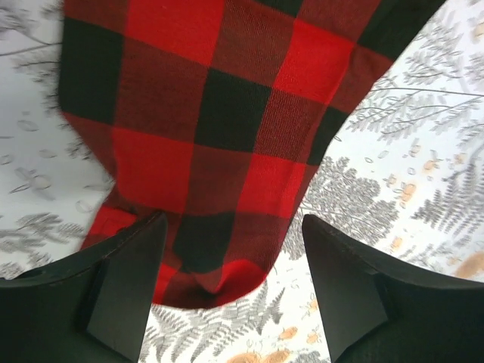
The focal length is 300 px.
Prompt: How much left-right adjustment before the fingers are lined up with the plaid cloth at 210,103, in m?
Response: 0.012 m to the left.

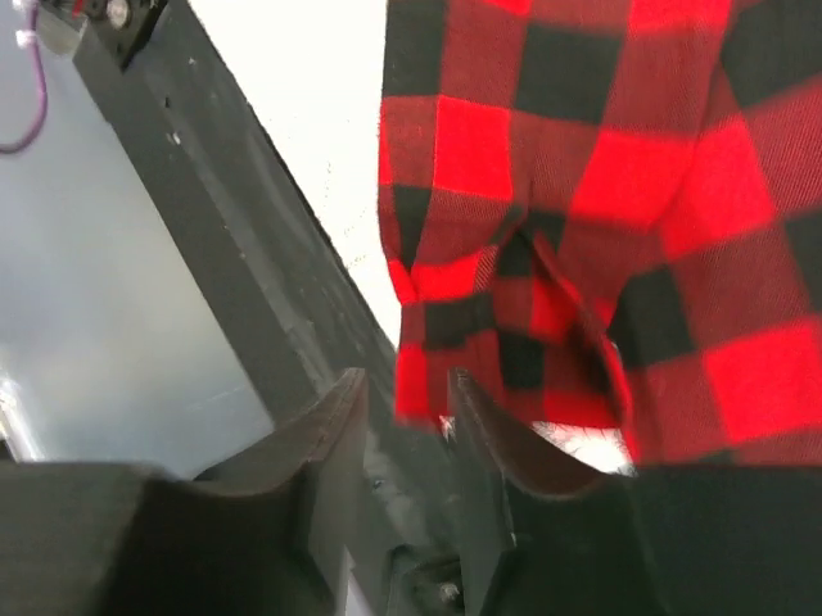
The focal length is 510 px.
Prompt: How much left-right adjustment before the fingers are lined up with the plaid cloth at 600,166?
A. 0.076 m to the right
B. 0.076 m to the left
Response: A

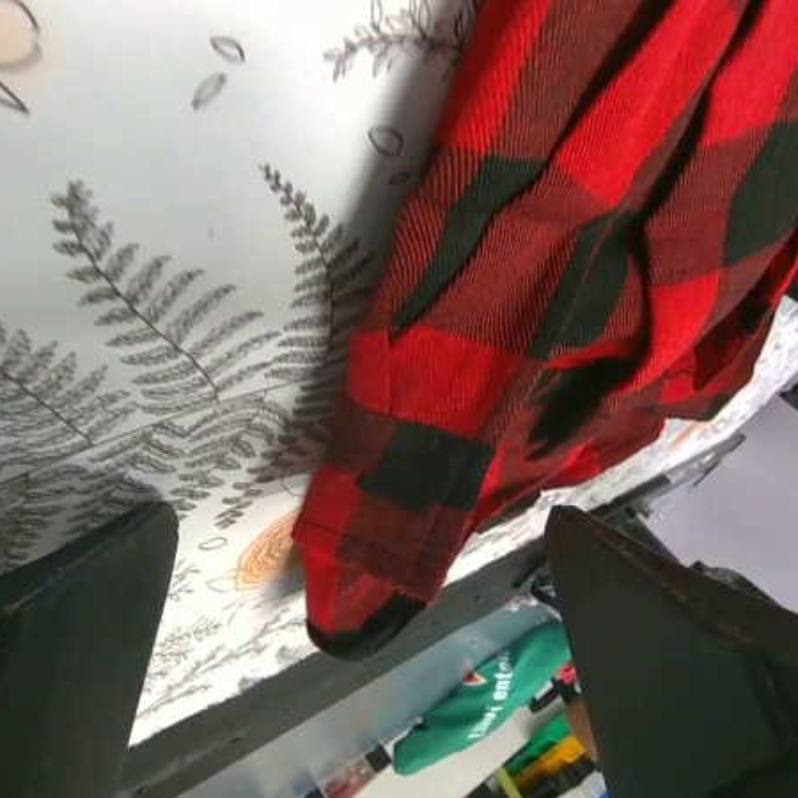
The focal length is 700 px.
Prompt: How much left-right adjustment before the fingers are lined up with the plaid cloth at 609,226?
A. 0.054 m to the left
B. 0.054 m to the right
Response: B

